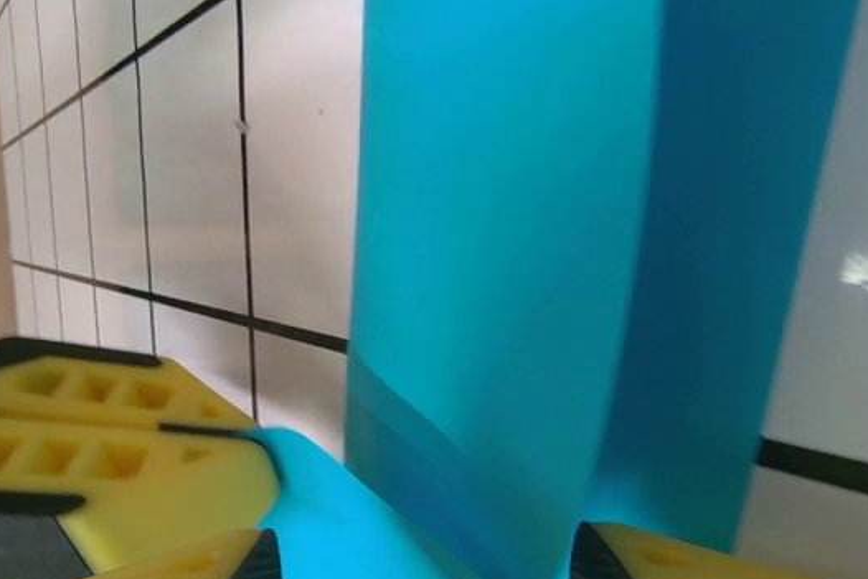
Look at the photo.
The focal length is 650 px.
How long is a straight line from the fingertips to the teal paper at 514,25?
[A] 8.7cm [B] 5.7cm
A
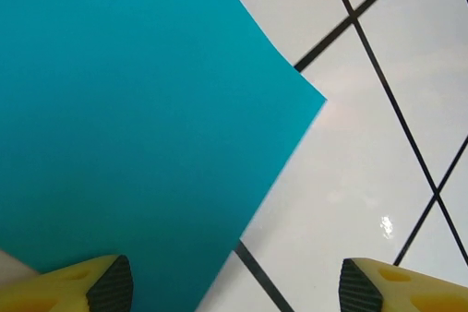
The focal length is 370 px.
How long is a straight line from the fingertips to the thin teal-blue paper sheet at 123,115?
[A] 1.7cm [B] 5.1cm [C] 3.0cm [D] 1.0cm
B
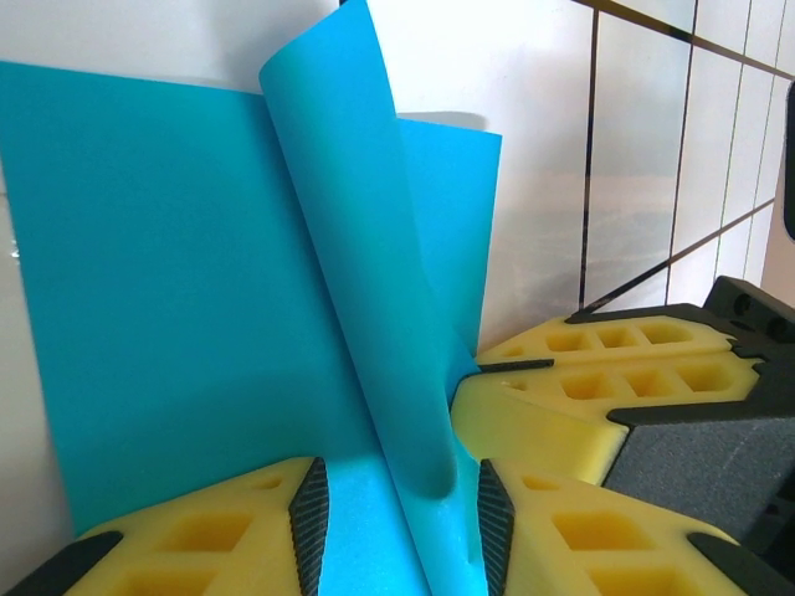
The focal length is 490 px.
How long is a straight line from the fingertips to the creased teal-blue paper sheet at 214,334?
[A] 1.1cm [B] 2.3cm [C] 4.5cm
C
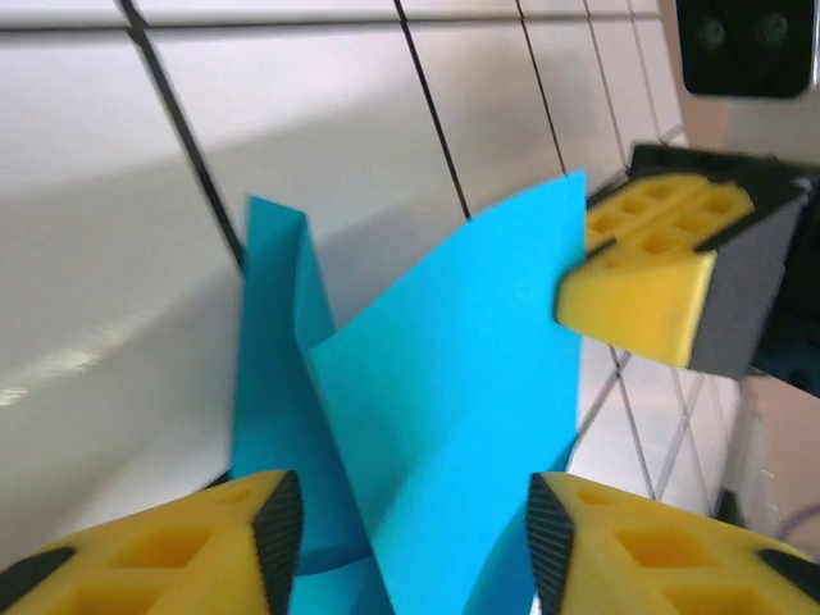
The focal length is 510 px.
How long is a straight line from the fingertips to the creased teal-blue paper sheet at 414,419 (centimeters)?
1.8cm
